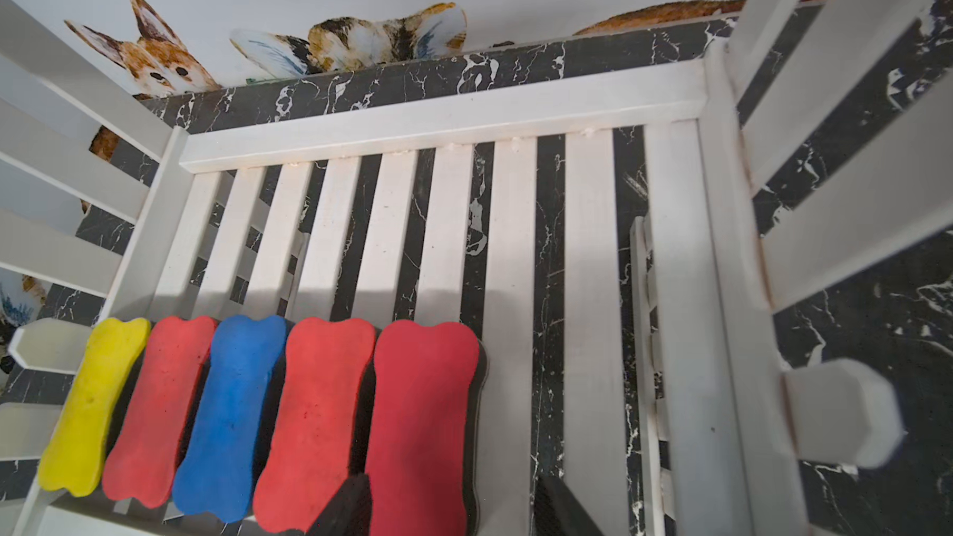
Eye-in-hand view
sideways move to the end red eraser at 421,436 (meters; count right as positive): -0.011
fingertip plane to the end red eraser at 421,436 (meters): 0.021
